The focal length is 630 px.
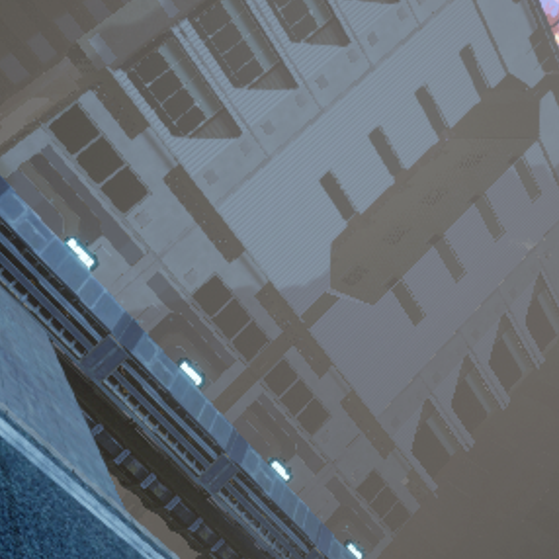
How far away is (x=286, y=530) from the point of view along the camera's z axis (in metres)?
23.8

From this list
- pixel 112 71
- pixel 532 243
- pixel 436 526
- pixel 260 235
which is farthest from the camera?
pixel 436 526

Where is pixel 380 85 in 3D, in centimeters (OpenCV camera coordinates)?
(846, -1647, 5157)

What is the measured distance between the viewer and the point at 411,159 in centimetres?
5460

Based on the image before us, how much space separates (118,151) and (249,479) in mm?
27923

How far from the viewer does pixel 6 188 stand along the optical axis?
57.4 ft

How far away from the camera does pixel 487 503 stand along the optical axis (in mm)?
68129

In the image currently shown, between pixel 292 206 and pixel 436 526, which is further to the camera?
pixel 436 526

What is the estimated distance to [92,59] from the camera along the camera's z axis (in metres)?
43.9

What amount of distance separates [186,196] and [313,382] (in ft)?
63.5

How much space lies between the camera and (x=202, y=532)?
74.8ft

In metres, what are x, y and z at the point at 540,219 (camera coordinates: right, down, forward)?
(26.64, -6.27, 63.33)

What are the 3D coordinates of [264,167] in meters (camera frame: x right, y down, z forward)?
(-1.14, -8.92, 48.41)

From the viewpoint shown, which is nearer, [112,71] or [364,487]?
[112,71]

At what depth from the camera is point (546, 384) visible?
235 ft

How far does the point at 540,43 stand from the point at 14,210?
57313 mm

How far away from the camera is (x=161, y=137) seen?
4368cm

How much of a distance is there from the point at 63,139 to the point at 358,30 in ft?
81.7

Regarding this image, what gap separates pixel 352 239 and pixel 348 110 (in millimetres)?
18961

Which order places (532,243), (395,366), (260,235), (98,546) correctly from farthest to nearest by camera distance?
(532,243) → (395,366) → (260,235) → (98,546)

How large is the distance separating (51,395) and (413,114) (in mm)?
48044

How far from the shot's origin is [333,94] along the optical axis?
49777 mm
